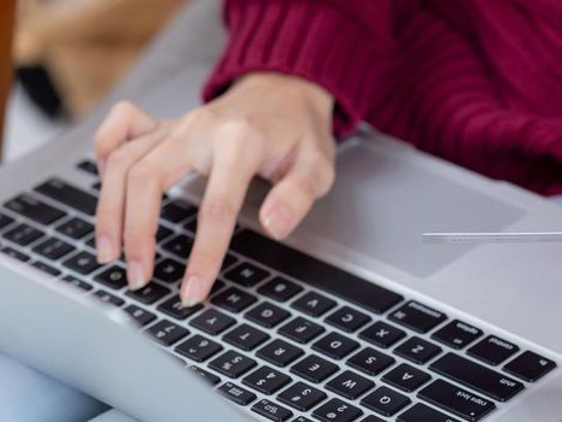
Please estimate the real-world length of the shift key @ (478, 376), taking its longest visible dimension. roughly 1.5 inches
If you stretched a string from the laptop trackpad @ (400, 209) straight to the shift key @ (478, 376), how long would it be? roughly 5.5 inches
